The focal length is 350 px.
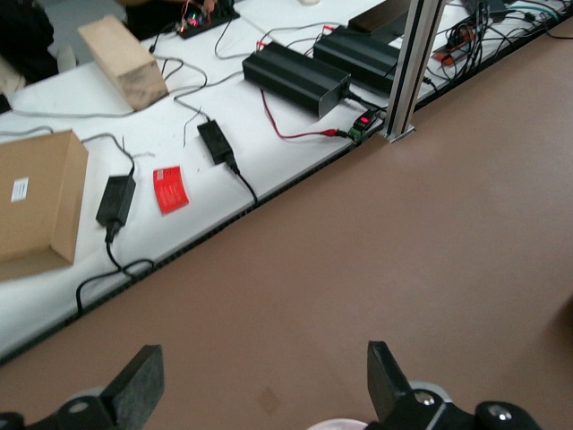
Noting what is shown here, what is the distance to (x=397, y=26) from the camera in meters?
0.866

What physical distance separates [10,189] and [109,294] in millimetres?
258

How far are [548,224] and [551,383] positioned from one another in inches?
10.86

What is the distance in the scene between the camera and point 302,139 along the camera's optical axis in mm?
728

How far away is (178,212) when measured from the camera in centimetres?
63.9

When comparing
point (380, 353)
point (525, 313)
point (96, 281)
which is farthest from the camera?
point (96, 281)

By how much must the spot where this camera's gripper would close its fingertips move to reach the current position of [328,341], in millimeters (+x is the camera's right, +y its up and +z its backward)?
(69, -123, -358)

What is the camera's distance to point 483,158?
0.702 metres

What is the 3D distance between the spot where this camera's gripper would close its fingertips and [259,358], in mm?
379

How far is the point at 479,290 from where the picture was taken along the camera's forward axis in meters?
0.553

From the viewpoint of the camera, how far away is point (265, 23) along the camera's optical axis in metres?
0.991

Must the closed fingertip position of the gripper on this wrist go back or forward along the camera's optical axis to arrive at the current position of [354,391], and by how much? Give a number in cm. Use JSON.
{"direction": "forward", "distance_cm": 31.9}

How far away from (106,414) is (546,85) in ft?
3.434

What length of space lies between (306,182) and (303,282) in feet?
0.695

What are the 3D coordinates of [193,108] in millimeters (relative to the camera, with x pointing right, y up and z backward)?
(-221, 254, -800)

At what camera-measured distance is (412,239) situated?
0.610 m

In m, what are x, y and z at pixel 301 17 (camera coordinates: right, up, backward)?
(0.035, 0.585, -1.002)

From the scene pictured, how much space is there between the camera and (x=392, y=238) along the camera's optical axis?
2.009ft

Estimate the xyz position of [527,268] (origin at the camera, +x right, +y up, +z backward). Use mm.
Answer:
(396, -82, -570)

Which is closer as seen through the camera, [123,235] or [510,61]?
[123,235]

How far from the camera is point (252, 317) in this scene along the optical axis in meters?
0.547

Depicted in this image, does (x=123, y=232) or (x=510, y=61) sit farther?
(x=510, y=61)

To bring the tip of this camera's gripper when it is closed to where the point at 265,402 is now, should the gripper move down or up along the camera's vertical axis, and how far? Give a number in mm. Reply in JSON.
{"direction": "down", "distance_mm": 194}

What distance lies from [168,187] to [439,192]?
20.37 inches

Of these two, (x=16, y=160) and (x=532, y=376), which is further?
(x=16, y=160)

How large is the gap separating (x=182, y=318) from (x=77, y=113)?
58.7 cm

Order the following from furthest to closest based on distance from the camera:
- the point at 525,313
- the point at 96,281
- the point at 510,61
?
the point at 510,61 > the point at 96,281 > the point at 525,313
